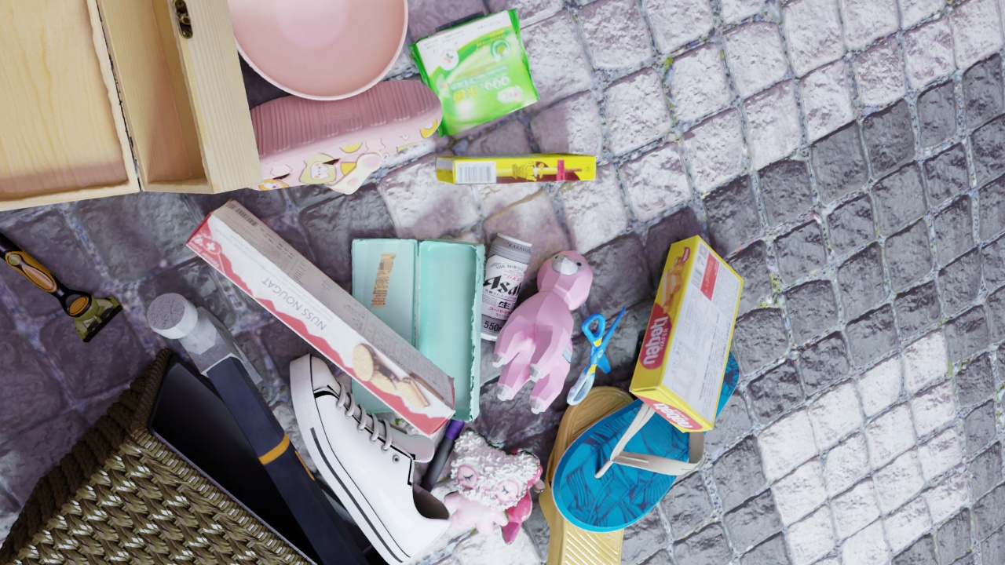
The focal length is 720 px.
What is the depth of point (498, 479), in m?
0.750
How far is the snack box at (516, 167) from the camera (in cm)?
71.6
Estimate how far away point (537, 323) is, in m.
0.722
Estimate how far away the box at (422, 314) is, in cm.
73.1
